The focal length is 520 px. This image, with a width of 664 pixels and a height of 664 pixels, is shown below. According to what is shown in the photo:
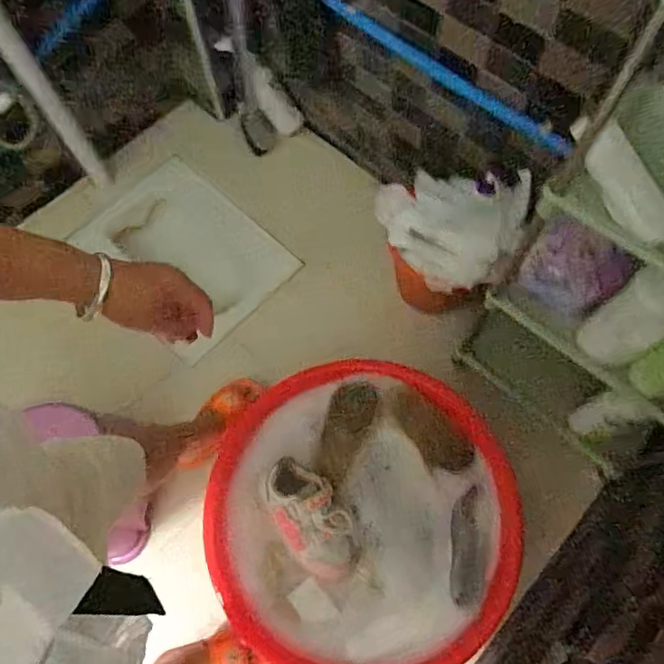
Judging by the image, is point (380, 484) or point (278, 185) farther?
point (278, 185)

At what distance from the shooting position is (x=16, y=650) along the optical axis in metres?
0.20

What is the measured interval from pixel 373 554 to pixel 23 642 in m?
0.84

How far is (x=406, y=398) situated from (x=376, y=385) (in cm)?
6.4

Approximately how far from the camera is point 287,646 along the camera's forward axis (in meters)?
0.89

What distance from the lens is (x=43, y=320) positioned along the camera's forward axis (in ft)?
4.29

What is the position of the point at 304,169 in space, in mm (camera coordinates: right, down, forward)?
(-75, -443, 1413)

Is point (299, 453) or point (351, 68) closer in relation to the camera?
point (299, 453)

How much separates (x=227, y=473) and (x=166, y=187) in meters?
0.86

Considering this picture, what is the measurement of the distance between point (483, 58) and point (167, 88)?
0.87 meters

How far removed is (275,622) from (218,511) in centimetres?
22.8

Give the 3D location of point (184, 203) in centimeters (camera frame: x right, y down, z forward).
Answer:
(-42.2, -36.5, 147.7)

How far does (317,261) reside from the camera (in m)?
1.39

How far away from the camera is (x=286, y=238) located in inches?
55.94

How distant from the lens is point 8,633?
0.647 feet

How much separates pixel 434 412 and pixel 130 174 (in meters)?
1.10

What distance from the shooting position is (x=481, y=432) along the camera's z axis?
0.99 meters

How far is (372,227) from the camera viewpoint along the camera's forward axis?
1339mm

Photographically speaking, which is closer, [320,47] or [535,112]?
[535,112]

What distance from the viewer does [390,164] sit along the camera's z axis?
1312mm

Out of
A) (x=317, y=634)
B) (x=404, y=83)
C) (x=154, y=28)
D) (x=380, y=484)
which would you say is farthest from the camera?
(x=154, y=28)

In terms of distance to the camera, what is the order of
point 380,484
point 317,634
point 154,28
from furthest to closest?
point 154,28 → point 380,484 → point 317,634

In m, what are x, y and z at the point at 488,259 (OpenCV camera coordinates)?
(0.304, -0.141, 1.003)
